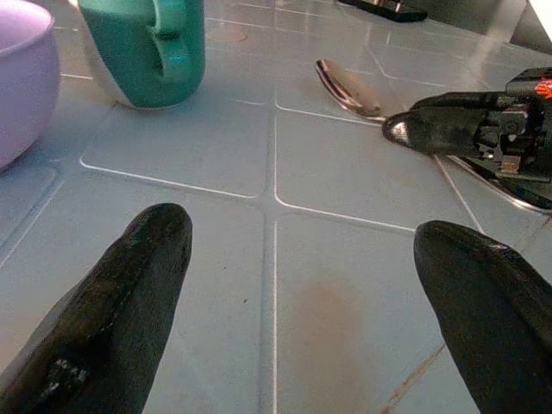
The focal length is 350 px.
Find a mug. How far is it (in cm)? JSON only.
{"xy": [147, 47], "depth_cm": 19.1}
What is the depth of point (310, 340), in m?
0.128
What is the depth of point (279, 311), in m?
0.135
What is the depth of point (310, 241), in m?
0.164
